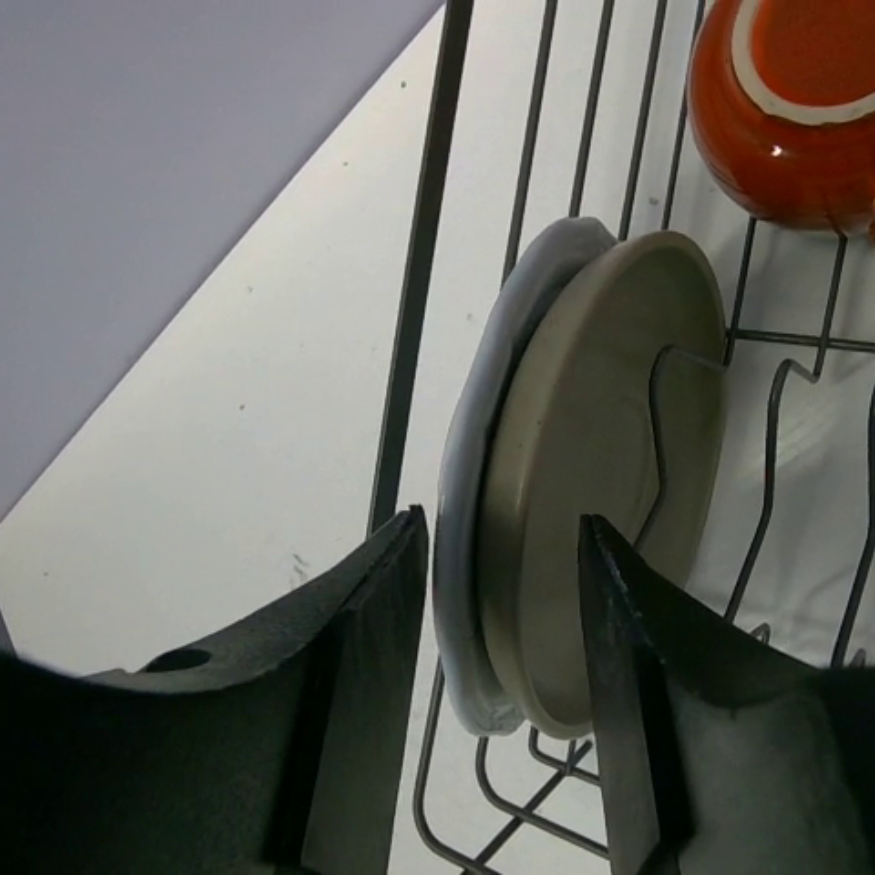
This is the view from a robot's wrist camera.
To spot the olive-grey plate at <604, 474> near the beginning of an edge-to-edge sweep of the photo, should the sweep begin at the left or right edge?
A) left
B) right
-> B
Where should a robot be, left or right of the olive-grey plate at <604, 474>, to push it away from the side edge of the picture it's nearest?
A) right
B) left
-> A
